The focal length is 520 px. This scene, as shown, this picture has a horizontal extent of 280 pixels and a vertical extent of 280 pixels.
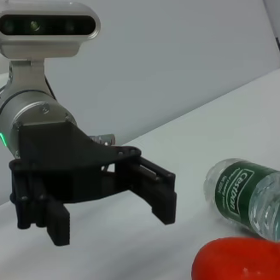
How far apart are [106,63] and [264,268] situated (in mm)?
571

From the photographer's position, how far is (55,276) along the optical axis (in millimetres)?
554

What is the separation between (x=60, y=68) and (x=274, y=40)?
386 mm

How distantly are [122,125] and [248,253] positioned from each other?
1.813ft

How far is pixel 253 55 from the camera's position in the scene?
36.33 inches

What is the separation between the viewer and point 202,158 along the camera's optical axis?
0.693 metres

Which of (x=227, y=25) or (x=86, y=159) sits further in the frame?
(x=227, y=25)

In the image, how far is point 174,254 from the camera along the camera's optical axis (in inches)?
19.78

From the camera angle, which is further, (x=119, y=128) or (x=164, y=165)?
(x=119, y=128)

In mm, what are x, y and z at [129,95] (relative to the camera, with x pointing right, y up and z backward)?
(-18, 76, -875)

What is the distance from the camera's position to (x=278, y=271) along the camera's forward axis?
337mm

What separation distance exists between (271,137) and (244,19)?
1.018 ft

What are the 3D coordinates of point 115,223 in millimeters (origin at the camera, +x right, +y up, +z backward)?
(-29, -99, -616)

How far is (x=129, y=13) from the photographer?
0.843 m

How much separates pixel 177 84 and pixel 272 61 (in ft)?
0.600

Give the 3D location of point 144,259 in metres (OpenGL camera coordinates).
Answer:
(0.005, -0.118, -0.517)

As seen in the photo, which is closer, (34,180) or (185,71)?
(34,180)

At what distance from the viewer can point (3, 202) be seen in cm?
85.4

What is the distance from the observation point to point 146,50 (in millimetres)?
866

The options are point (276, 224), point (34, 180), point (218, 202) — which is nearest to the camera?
point (34, 180)

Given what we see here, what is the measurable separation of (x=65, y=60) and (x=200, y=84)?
240 millimetres

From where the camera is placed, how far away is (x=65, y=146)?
1.195 feet

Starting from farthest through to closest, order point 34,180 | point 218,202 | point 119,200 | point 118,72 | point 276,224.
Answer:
point 118,72
point 119,200
point 218,202
point 276,224
point 34,180
